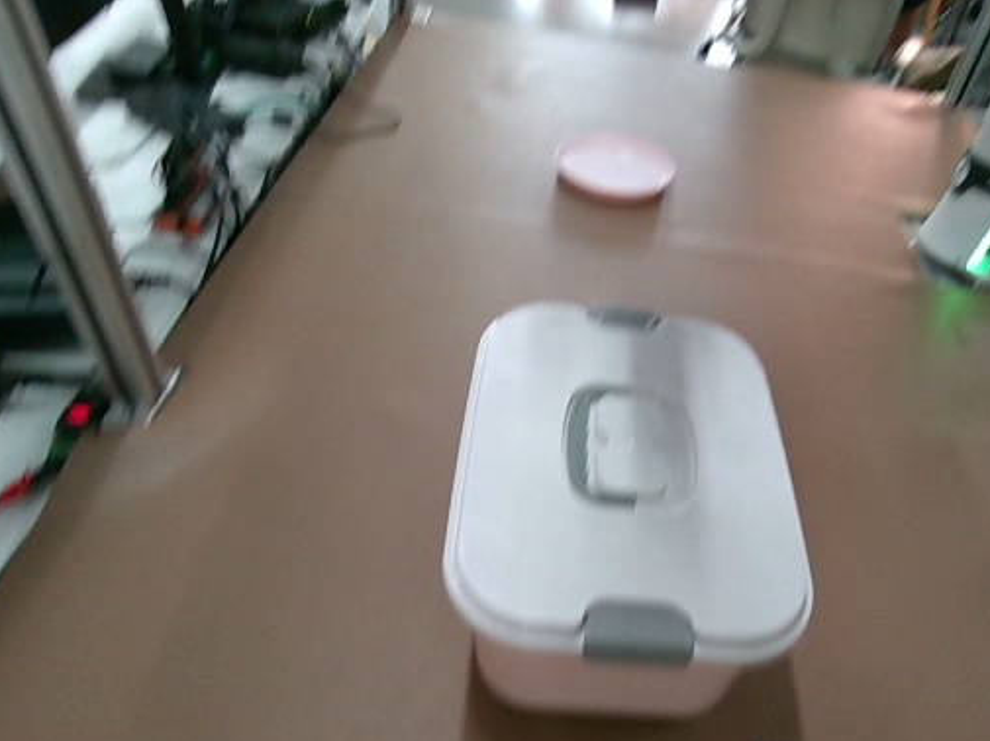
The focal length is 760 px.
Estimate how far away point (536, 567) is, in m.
0.471
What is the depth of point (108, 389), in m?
0.685
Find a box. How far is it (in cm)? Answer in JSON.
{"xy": [628, 567], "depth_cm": 47.9}
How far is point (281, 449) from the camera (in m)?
0.709
